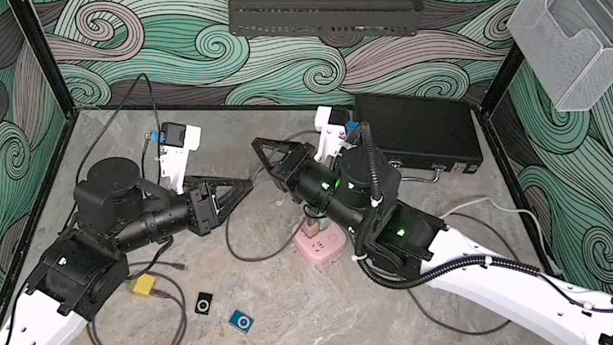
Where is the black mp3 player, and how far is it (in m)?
(203, 304), 0.873 m
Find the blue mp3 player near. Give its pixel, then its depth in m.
(241, 321), 0.852 m
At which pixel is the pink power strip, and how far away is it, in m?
(321, 249), 0.931 m
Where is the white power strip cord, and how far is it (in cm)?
(547, 256), 98.2 cm
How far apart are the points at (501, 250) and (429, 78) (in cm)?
48.9
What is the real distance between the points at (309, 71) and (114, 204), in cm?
82.1
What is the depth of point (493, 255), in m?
0.492
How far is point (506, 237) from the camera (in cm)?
97.6
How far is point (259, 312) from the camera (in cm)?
87.3
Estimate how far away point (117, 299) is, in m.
0.893
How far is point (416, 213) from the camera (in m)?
0.551
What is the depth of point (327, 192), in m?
0.579
